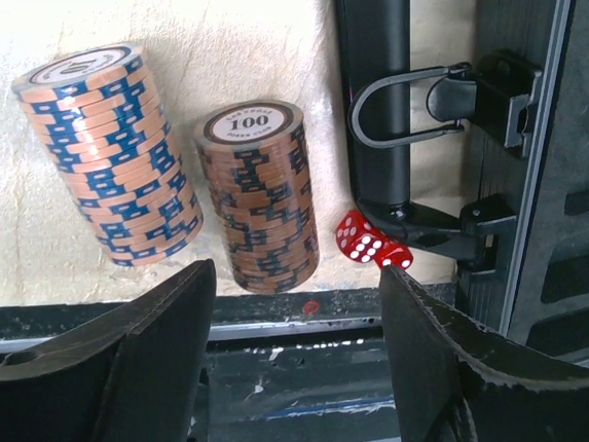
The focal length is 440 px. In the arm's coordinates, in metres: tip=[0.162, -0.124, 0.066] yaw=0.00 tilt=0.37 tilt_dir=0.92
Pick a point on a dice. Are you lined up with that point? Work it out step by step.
Dice: pixel (371, 245)
Spot straight below the gripper: (286, 233)
Offset right in the picture ≈ 0.044 m
Offset up in the picture ≈ -0.031 m
Picture right, in the arm's axes = (cos(yaw), sin(yaw)) = (cos(0.00), sin(0.00)) = (1.000, 0.000)
Picture up, in the arm's axes = (-sin(yaw), cos(yaw)) = (0.000, 1.000)
Move = offset right * picture right + offset up * picture up = 0.044 * (1.000, 0.000) + (-0.031) * (0.000, 1.000) = (0.044, -0.031) m
Target = tip + move = (0.162, -0.124) + (0.044, -0.031) = (0.206, -0.155) m
Length of the move = sqrt(0.044^2 + (-0.031)^2) = 0.054 m
Lined up (within 0.02 m)? 0.054 >= 0.02, so no
